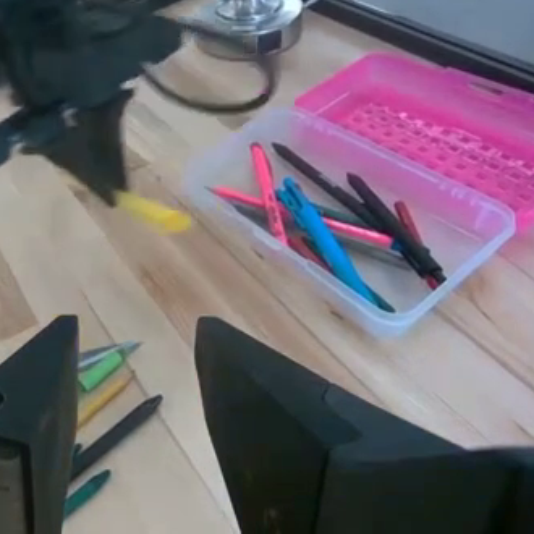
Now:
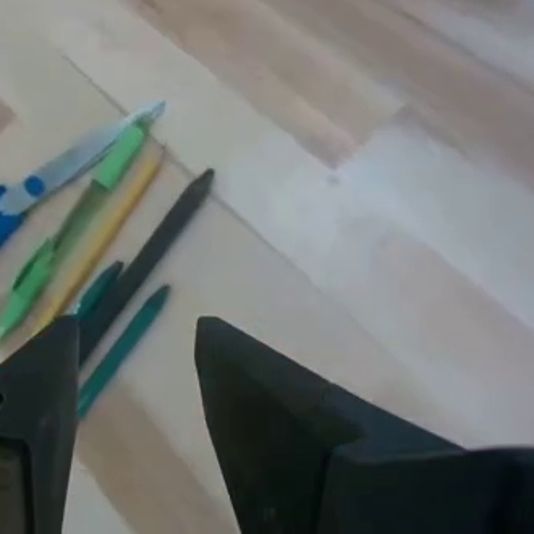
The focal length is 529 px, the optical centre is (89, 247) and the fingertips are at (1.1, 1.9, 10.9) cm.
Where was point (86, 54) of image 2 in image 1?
[98, 295]
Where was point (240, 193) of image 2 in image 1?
[176, 417]
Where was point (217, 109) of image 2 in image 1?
[175, 356]
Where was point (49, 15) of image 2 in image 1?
[81, 265]
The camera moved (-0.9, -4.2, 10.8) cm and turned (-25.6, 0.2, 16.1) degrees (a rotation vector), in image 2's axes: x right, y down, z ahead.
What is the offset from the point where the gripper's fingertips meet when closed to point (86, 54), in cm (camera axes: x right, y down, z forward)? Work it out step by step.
Same point in image 1: (98, 295)
Lens distortion: small, but the parallax is too slight for a reliable depth
Depth by eye ≈ 29.9 cm
Right of the camera = (x - centre x) × depth / focal length = (86 - 89) × 29.9 / 529 = -0.2 cm
Down from the camera = (y - centre y) × depth / focal length = (54 - 247) × 29.9 / 529 = -10.9 cm
From the fingertips = (right, down, depth) - fingertips = (-0.2, -10.9, 29.9) - (1.1, 1.9, 10.9) = (-1.3, -12.8, 19.0) cm
Is that point where the fingertips would close? no
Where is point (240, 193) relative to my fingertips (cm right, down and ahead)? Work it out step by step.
Same point in image 1: (176, 417)
Lens distortion: small
With the camera's turn undone = (176, 417) rotated by (25.6, -0.2, -16.1) degrees = (181, 148)
Parallax in x = 181 - 240 = -59 px
Pixels from centre = 181 - 89 = 92 px
Depth = (focal length × move right - pixels from centre × move ahead) / parallax = (529 × (-0.9) - 92 × 10.8) / (-59) = (-476.1 - 993.6) / (-59) = -1469.7 / (-59) = 24.9 cm
Right of the camera = (x - centre x) × depth / focal length = (240 - 89) × 24.9 / 529 = 7.1 cm
Down from the camera = (y - centre y) × depth / focal length = (193 - 247) × 24.9 / 529 = -2.5 cm
From the fingertips = (right, down, depth) - fingertips = (7.1, -2.5, 24.9) - (1.1, 1.9, 10.9) = (6.0, -4.4, 14.0) cm
Is that point where the fingertips would close? no
